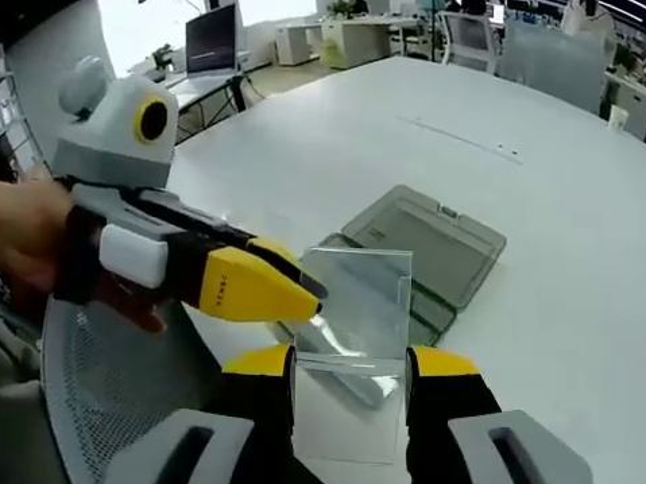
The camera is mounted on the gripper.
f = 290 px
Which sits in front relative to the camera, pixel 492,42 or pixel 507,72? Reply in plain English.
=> Of pixel 492,42 and pixel 507,72, the one in front from the camera's view is pixel 507,72.
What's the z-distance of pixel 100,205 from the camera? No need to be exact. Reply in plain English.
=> The image puts pixel 100,205 at a depth of 99 mm.
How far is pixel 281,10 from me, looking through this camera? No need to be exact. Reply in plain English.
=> The camera sees pixel 281,10 at a depth of 3619 mm.
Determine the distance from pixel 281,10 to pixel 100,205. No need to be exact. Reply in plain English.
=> The straight-line distance between pixel 281,10 and pixel 100,205 is 5300 mm.
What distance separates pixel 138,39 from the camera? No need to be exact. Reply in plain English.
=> Pixel 138,39 lies at roughly 2445 mm from the camera.
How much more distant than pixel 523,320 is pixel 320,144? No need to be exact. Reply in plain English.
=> Taking pixel 523,320 as the reference, pixel 320,144 is farther away by 309 mm.
